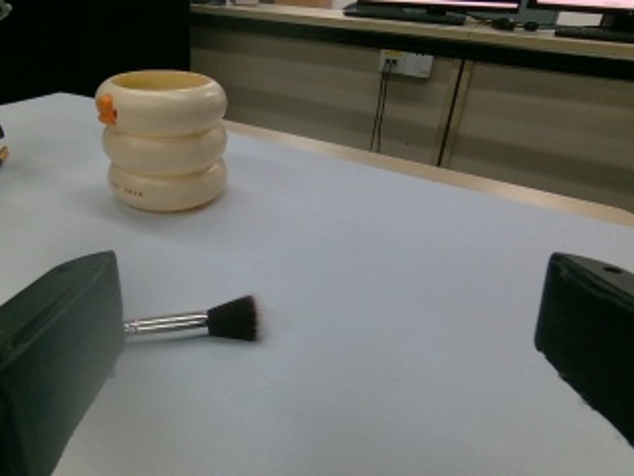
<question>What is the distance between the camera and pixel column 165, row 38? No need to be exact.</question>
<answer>Roughly 1.37m</answer>
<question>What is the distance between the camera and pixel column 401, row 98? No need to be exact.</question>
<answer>Roughly 1.52m</answer>
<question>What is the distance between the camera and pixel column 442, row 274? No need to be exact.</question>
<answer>Roughly 0.31m</answer>
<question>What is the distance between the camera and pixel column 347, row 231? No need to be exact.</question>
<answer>Roughly 0.35m</answer>
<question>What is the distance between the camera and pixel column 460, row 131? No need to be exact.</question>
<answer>Roughly 1.52m</answer>
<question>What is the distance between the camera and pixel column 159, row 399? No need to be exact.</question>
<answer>Roughly 0.20m</answer>
